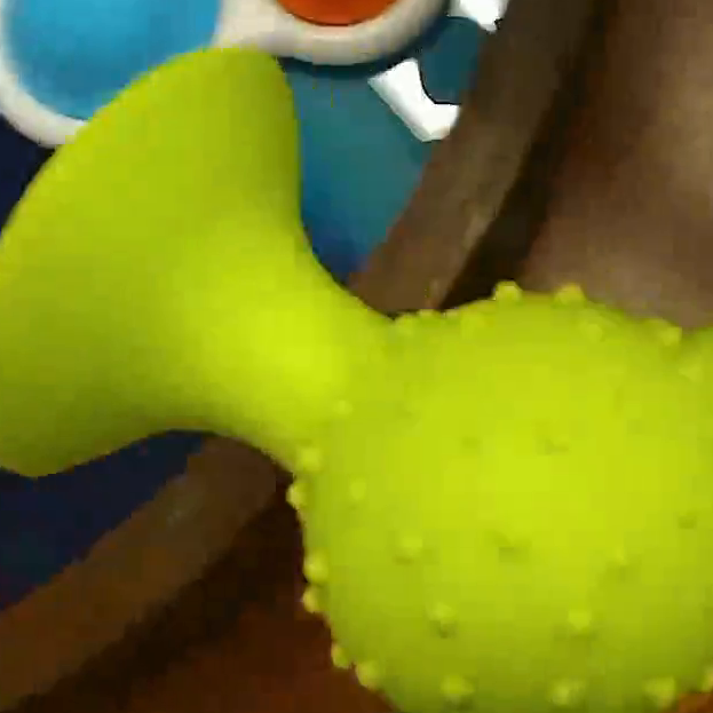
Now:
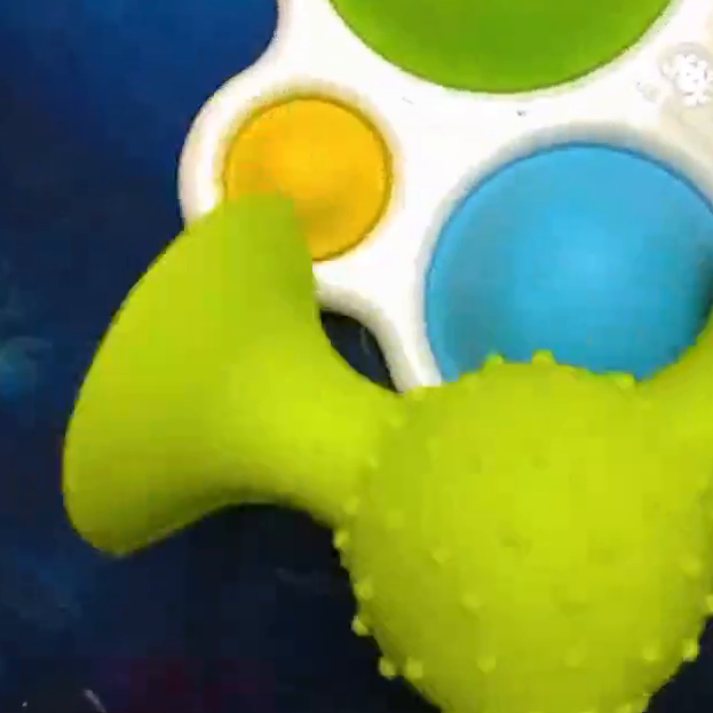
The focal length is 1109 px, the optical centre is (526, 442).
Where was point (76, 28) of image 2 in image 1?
out of view
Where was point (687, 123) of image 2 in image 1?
out of view
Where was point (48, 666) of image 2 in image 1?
out of view
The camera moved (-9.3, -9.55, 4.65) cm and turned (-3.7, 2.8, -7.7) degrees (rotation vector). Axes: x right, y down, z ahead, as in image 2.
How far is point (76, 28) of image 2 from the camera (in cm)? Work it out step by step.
In image 1: out of view, so can't triangulate
Depth ≈ 17.3 cm
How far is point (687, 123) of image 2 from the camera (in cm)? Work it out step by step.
In image 1: out of view, so can't triangulate
Depth ≈ 16.7 cm
